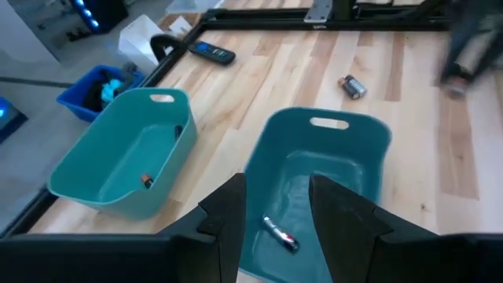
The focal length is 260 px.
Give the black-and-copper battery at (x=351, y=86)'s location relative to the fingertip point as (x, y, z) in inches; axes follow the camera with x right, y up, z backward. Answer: (6.2, 4.6, -12.7)
